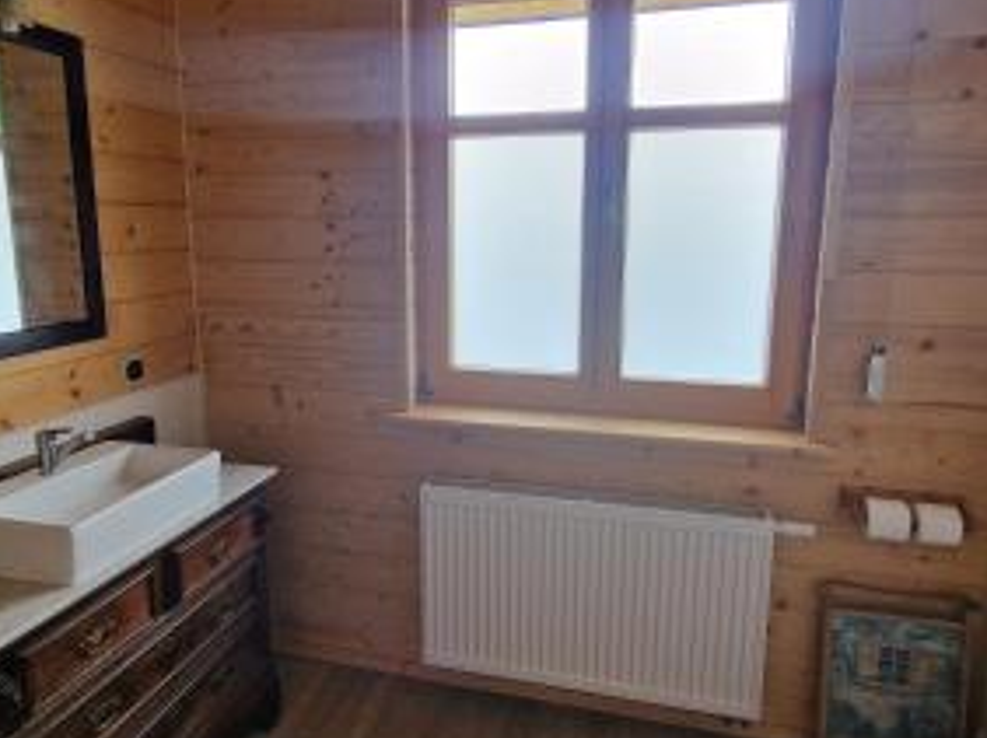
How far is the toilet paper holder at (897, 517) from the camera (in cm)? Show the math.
Opposite edges: (841, 505), (968, 520)
Physical size ≈ 33.0 cm
Apparent size = √((968 − 841)² + (520 − 505)²) = 128 px
Focal length ≈ 740 px
Distance from the camera = focal length × physical size ÷ apparent size = 740 × 33.0 ÷ 128 = 190.8 cm
